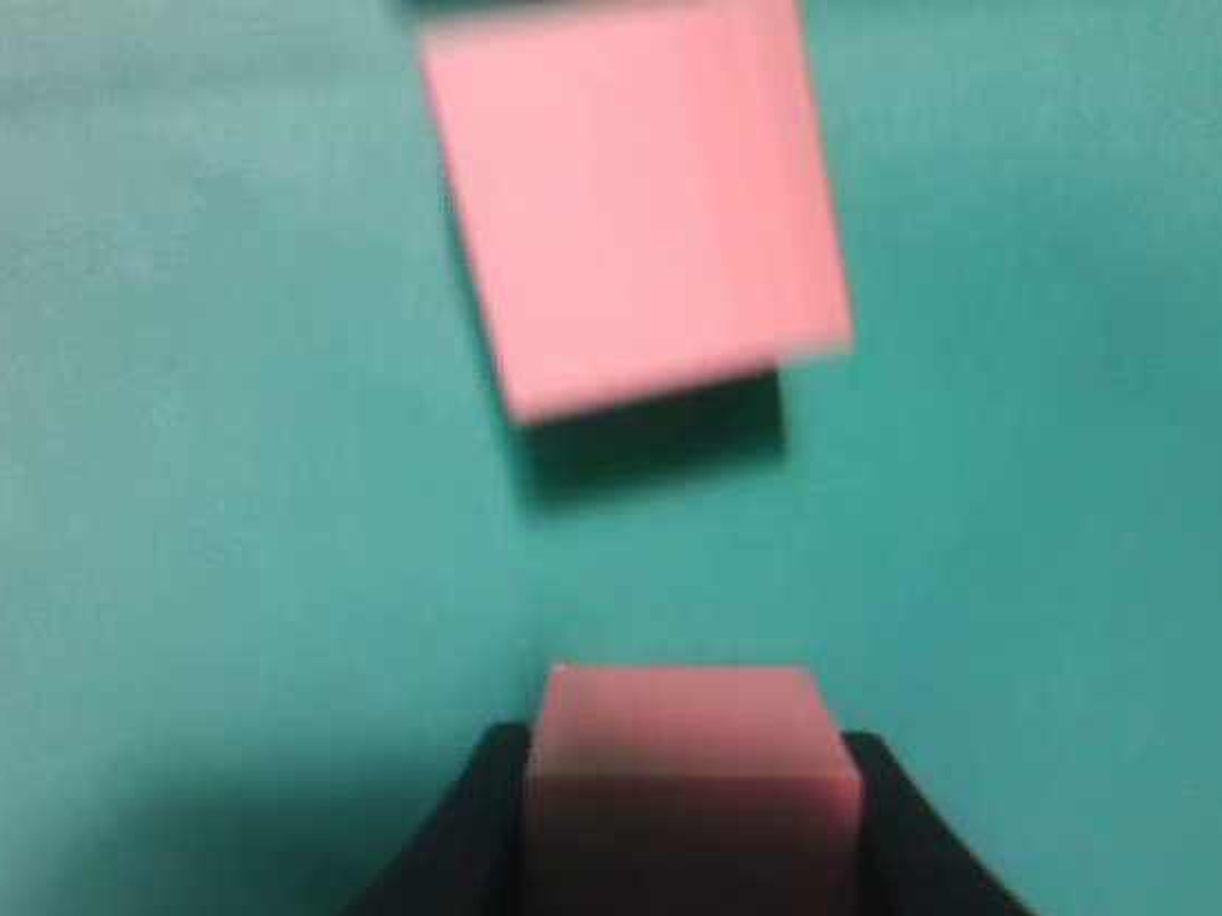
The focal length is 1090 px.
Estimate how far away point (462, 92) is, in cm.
8.6
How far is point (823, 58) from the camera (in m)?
0.115
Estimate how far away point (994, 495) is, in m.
0.127
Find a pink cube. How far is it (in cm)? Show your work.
Pixel: (633, 149)
Edges: (461, 228), (820, 149)
Size in pixels = √((820 - 461)² + (228 - 149)²) = 368 px
True size ≈ 3.1 cm
Distance = focal length × true size / size in pixels = 1090 × 3.1 / 368 = 9.2 cm
